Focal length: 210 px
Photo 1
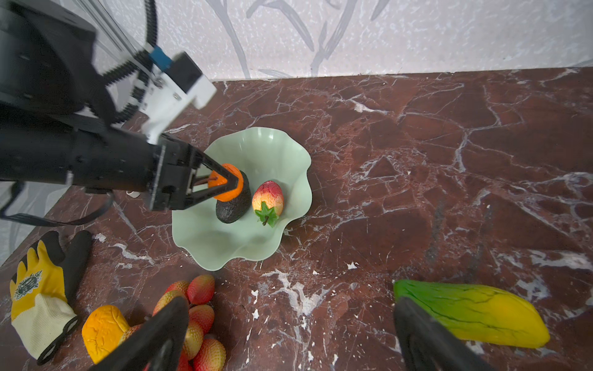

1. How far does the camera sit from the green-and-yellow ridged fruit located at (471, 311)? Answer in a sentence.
The green-and-yellow ridged fruit located at (471, 311) appears at a camera distance of 19.6 cm.
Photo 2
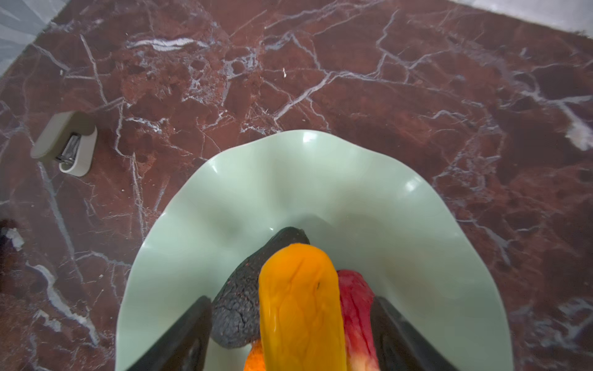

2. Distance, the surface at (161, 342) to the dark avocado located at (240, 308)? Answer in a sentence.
The surface at (161, 342) and the dark avocado located at (240, 308) are 7.9 cm apart.
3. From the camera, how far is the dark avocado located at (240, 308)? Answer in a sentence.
The camera sees the dark avocado located at (240, 308) at a depth of 14.0 cm.
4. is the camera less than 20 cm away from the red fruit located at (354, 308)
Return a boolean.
true
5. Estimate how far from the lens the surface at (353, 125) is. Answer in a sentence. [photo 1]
From the lens, the surface at (353, 125) is about 40.4 cm away.
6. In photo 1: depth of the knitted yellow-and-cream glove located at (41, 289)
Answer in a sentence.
From the lens, the knitted yellow-and-cream glove located at (41, 289) is about 33.7 cm away.
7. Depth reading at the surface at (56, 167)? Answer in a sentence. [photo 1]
The z-distance from the camera to the surface at (56, 167) is 16.3 cm.
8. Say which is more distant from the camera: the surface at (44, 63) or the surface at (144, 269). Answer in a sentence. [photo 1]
Comparing how far the surface at (44, 63) and the surface at (144, 269) are from the camera, the farther is the surface at (144, 269).
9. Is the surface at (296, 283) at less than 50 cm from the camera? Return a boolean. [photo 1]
true
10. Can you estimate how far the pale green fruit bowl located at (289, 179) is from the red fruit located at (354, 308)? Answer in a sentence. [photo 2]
The red fruit located at (354, 308) and the pale green fruit bowl located at (289, 179) sit about 9.6 cm from each other.
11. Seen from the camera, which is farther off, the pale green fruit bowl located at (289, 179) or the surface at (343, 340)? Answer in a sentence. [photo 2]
Of the pale green fruit bowl located at (289, 179) and the surface at (343, 340), the more remote from the camera is the pale green fruit bowl located at (289, 179).
